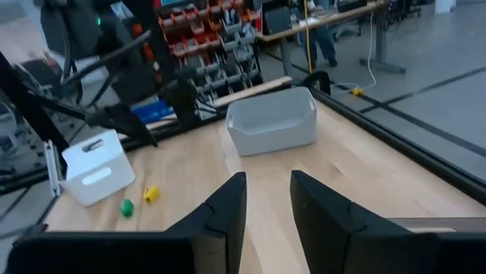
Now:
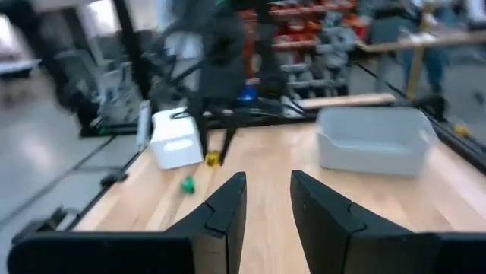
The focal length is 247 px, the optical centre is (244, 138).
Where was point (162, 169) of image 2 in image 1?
[87, 205]
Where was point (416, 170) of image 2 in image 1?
[311, 136]
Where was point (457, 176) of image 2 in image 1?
[341, 132]
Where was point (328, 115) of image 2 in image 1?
[235, 109]
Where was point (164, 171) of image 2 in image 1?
[89, 207]
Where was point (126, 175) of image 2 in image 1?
[45, 224]
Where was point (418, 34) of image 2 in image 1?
[305, 19]
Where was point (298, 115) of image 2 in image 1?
[211, 115]
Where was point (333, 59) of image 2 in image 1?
[241, 53]
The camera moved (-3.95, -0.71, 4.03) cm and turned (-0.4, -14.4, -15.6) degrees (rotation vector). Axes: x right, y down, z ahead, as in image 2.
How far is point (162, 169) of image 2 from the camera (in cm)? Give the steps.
Match in image 1: (87, 205)
Lens distortion: small
Without the rotation = (87, 205) rotated by (0.4, 14.4, 15.6) degrees = (153, 164)
Parallax in x = 153 - 162 = -9 px, too small to triangulate
Depth by eye ≈ 56.7 cm
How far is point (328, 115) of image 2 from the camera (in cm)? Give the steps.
Match in image 1: (235, 109)
Lens distortion: small
Without the rotation = (235, 109) rotated by (0.4, 14.4, 15.6) degrees = (306, 114)
Parallax in x = 306 - 328 = -22 px
Pixels from centre = 306 - 244 = 62 px
Depth = (focal length × move right - pixels from centre × move ahead) / parallax = (247 × (-3.95) - 62 × 4.03) / (-22) = (-975.65 - 249.86) / (-22) = -1225.51 / (-22) = 55.7 cm
